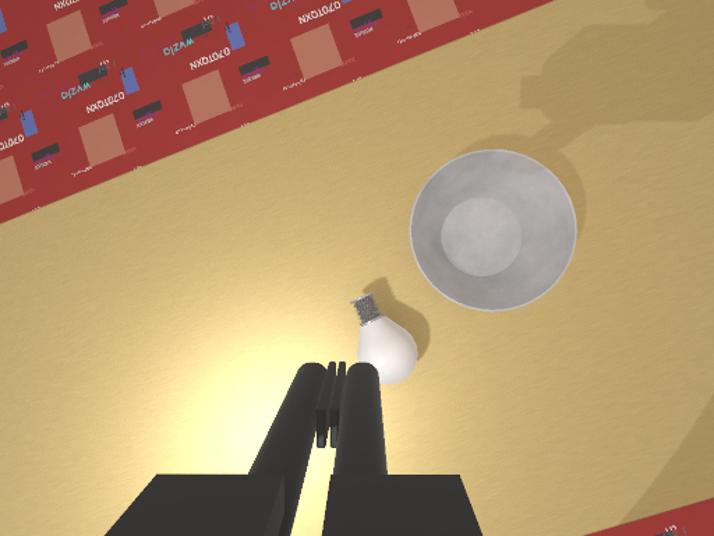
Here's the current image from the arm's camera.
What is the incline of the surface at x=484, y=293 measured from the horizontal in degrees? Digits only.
59
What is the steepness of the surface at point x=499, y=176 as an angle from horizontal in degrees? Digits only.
59
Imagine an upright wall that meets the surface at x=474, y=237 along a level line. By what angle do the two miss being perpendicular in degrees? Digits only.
0
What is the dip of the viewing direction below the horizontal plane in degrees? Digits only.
83
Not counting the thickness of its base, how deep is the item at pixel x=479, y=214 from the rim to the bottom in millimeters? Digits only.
54
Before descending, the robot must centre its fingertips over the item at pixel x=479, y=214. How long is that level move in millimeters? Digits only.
126
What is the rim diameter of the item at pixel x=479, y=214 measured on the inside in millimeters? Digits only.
138
